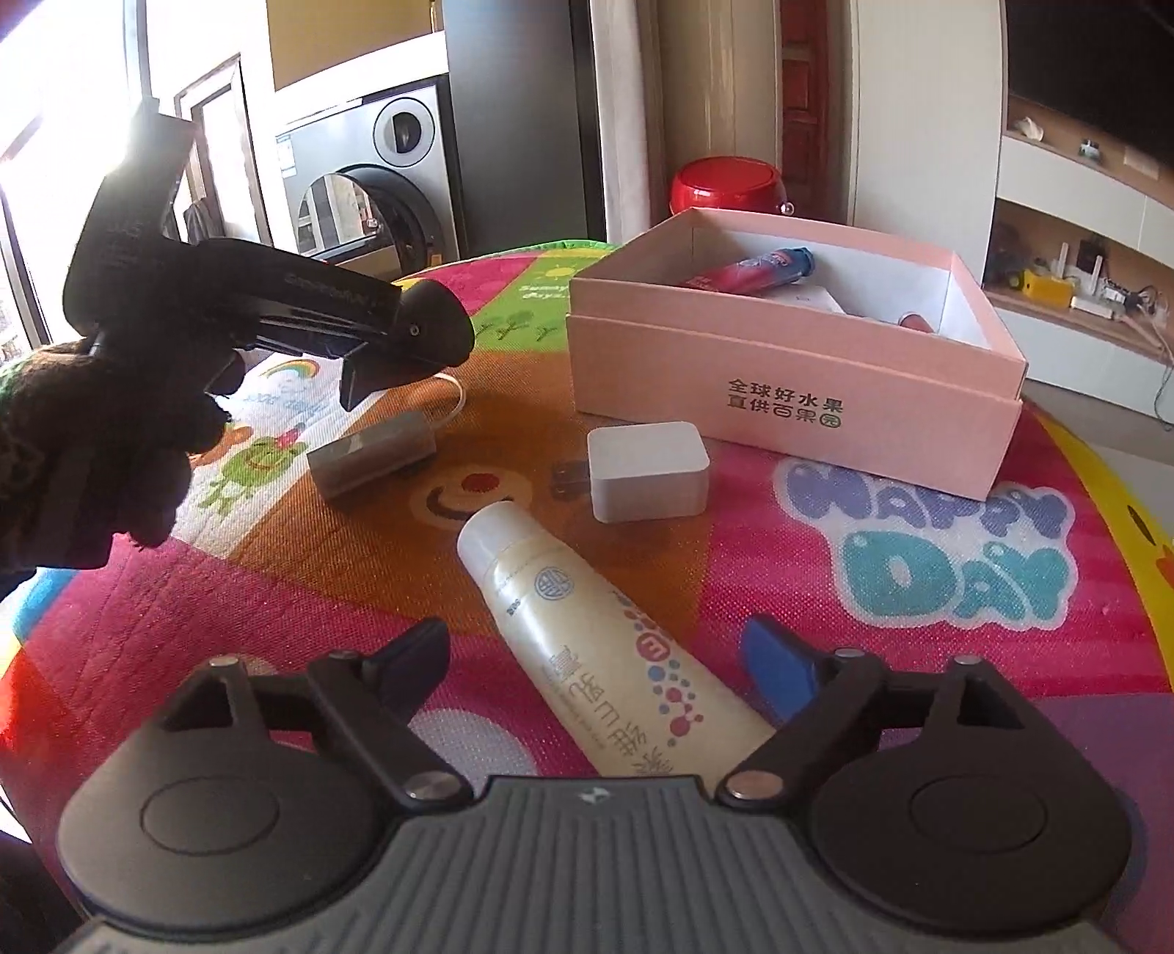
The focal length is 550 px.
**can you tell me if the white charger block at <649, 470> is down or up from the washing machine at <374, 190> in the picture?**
Down.

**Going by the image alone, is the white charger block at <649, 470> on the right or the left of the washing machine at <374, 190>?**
Right.

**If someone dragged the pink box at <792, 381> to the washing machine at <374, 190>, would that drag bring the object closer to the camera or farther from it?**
Farther.

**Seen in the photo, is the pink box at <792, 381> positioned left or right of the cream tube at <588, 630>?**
Right.

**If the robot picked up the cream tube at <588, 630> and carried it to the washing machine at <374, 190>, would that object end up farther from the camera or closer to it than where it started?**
Farther.

